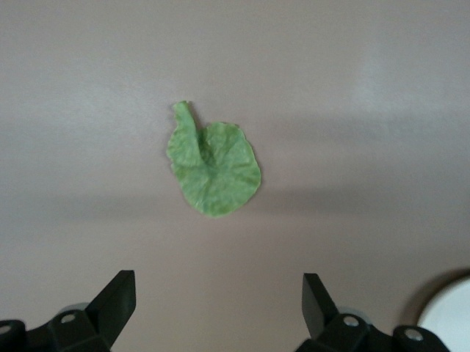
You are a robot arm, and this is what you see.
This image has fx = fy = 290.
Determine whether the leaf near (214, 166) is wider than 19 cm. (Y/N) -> N
